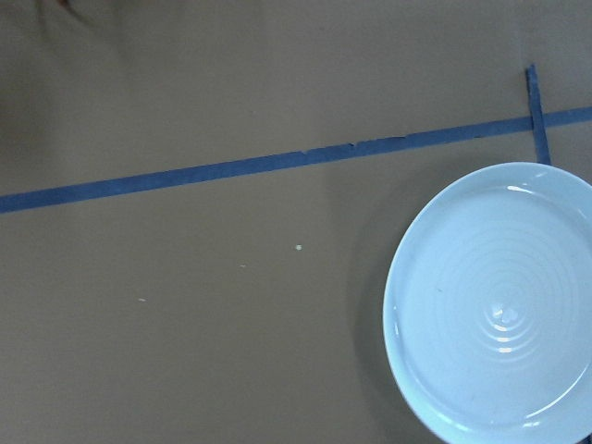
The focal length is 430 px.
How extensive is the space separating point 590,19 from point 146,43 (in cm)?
30.5

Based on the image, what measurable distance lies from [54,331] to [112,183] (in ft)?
0.296

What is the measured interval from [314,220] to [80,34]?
6.92 inches

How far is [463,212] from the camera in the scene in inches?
10.90

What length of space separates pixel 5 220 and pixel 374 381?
238 mm

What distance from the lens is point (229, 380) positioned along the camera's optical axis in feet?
0.848

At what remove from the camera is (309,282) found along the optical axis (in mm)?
268

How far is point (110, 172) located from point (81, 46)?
7.5 cm

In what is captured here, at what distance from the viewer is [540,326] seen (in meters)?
0.285

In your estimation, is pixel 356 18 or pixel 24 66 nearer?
pixel 24 66

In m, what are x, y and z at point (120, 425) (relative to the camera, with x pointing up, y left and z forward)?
(-0.116, 0.101, 0.248)

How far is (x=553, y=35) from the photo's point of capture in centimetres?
29.8

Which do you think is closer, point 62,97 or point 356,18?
point 62,97

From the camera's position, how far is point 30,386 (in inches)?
9.48

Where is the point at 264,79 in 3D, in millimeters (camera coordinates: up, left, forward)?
(90, 20, 267)

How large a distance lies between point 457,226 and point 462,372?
0.309 ft

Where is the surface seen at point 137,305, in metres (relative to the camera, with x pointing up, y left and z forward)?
(-0.047, 0.093, 0.251)

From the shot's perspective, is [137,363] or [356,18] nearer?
[137,363]

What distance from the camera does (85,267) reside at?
247 mm

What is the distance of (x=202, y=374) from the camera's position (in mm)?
256

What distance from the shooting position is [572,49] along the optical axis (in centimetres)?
30.0
